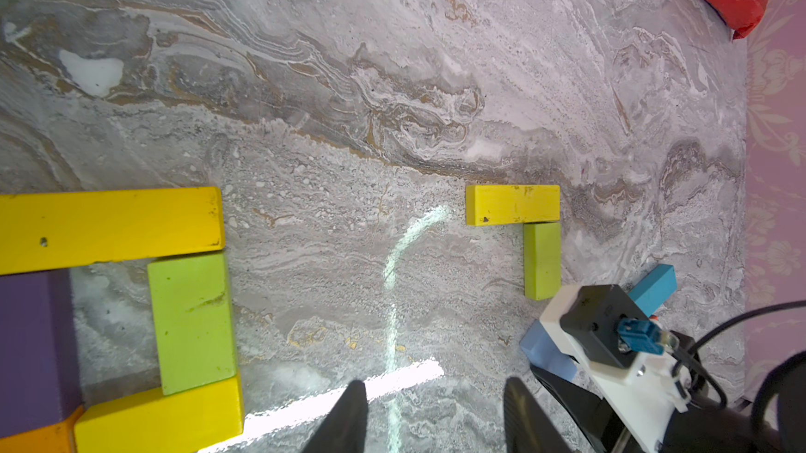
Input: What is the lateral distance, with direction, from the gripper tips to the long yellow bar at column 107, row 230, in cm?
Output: 14.4 cm to the left
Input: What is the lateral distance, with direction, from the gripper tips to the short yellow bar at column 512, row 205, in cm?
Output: 6.0 cm to the right
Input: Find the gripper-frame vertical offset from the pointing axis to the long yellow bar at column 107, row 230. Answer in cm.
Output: 2.2 cm up
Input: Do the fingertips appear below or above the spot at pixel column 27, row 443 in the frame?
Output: above
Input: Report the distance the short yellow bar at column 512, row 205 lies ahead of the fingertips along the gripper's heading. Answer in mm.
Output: roughly 161 mm
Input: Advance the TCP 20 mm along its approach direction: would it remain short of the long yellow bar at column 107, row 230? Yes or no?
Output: yes
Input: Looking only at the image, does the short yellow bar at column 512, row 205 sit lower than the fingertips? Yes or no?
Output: no
